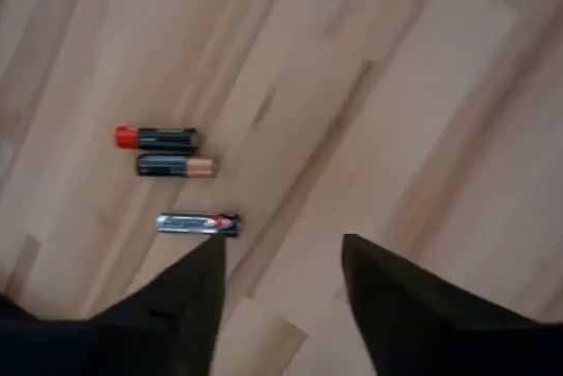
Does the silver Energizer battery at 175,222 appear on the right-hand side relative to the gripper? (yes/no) no
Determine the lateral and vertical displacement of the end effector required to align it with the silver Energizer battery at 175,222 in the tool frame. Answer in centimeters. 5.5 centimeters left / 3.2 centimeters down
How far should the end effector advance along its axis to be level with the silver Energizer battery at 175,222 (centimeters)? 8.7 centimeters
